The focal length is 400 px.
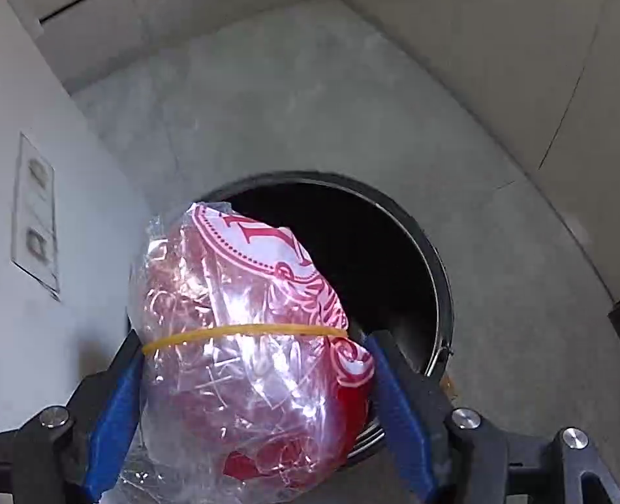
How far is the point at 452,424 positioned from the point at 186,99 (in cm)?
156.6

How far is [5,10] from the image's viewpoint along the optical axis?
345 millimetres

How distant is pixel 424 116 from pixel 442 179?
0.861ft

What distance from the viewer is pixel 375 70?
1.377 meters

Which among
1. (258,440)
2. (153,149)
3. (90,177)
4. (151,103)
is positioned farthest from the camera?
(151,103)

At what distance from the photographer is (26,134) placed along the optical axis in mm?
379

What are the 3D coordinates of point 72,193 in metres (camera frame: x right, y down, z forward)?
(-0.323, -0.079, 0.476)

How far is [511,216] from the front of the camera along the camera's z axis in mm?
1048

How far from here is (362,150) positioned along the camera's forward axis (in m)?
1.209

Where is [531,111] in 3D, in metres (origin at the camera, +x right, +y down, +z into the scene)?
(0.618, -0.367, 0.926)

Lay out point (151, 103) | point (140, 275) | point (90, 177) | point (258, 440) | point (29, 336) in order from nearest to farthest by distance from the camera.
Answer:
point (258, 440) → point (140, 275) → point (29, 336) → point (90, 177) → point (151, 103)

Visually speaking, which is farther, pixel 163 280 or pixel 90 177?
pixel 90 177

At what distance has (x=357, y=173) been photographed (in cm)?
117.2

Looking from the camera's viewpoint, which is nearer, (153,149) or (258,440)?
(258,440)

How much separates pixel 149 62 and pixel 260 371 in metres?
1.882

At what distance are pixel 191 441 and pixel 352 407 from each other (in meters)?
0.044

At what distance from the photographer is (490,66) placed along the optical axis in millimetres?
987

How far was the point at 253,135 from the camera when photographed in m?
1.286

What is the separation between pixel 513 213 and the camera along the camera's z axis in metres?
1.054

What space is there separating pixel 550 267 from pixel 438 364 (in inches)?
36.24

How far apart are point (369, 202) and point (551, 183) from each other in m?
0.942

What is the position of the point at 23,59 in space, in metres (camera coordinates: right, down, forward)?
(-0.398, -0.274, 0.409)

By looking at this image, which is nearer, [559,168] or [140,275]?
[140,275]
